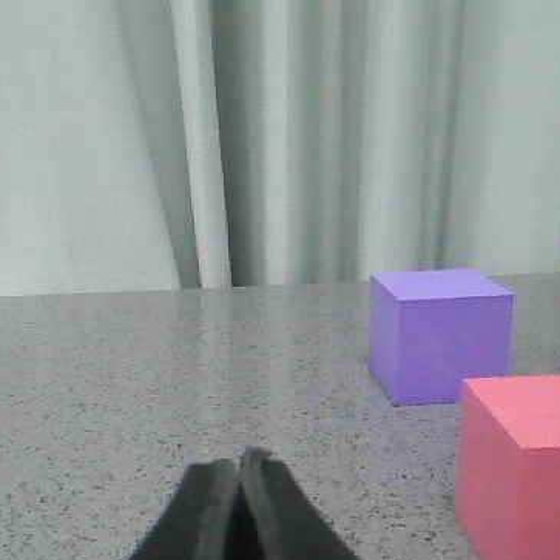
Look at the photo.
To look directly at the purple cube at column 440, row 323, should a person facing the camera head-on turn left or right?
Left.
If the image were mistakenly rotated 180 degrees, which side of centre would the purple cube at column 440, row 323 land on, left or right?
Left.
